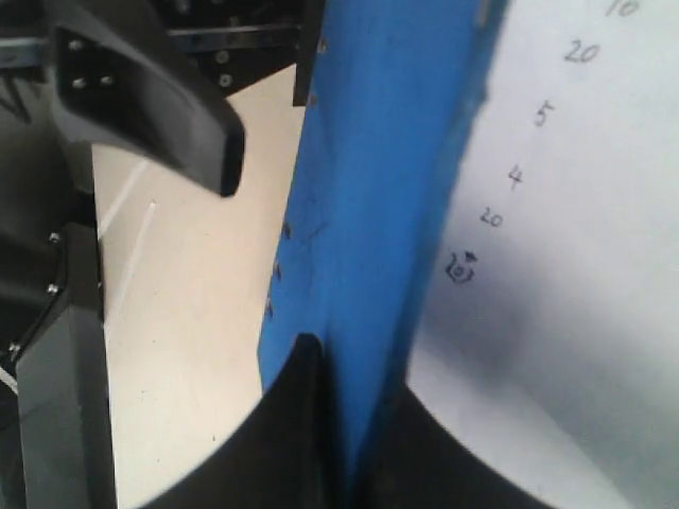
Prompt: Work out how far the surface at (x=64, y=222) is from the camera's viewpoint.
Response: 49.1 cm

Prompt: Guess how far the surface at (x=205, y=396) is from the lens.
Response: 28.3 cm

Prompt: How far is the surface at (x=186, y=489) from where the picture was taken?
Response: 6.3 cm

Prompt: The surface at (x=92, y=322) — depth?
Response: 41.8 cm

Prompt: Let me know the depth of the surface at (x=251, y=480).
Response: 6.4 cm

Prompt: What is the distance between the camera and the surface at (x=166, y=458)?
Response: 29.1 cm

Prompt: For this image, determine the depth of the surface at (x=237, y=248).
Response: 30.7 cm

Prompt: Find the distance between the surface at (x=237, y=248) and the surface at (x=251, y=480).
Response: 24.8 cm

